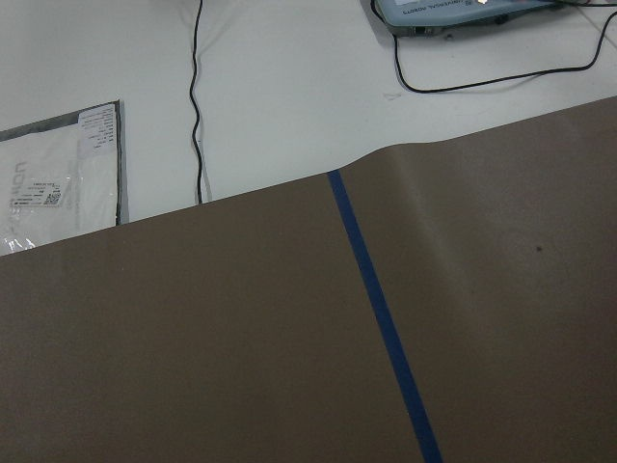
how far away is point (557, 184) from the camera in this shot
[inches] 13.5
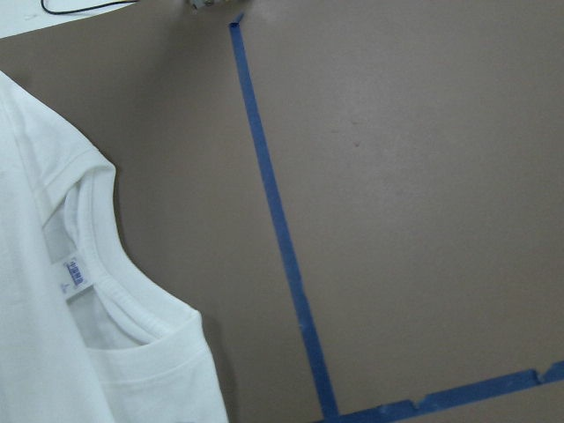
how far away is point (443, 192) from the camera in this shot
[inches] 11.0
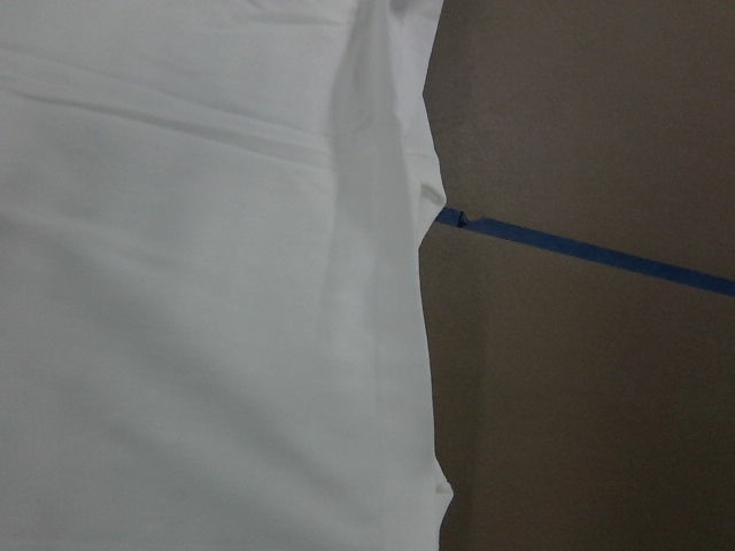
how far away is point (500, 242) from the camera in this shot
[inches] 11.2
